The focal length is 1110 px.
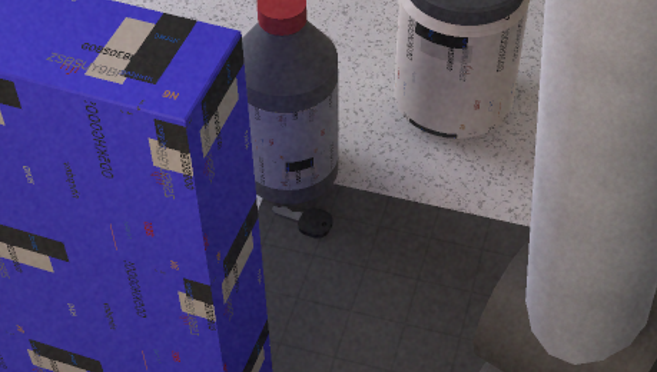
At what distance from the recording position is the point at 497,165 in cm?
78.0

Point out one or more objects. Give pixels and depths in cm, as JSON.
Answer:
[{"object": "box", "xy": [36, 183], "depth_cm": 47.7}, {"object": "bottle", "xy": [291, 100], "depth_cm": 68.2}, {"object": "jar", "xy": [460, 35], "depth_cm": 71.5}, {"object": "key", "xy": [308, 221], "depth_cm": 74.4}]

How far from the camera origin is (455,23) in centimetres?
71.2

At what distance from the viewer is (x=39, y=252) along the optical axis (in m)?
0.520

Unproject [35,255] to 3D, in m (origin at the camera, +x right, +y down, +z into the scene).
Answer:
(-0.138, 0.032, 0.523)

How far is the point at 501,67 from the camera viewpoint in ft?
2.451

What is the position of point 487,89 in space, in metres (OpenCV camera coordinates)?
(0.109, -0.066, 0.756)

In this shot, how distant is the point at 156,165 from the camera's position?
436mm

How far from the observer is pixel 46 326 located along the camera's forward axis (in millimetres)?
575

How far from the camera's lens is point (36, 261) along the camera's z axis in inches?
20.75

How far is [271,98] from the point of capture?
68.1 centimetres
